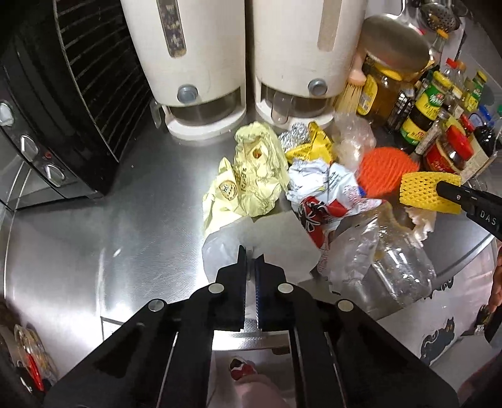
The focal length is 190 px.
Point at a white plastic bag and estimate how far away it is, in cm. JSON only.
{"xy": [276, 242], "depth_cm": 13.5}
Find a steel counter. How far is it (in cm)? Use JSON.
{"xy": [94, 251], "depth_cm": 20.9}
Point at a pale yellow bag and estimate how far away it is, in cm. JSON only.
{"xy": [251, 176], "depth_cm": 21.8}
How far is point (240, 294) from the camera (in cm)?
7.7
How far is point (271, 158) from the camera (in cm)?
20.7
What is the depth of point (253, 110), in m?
0.331
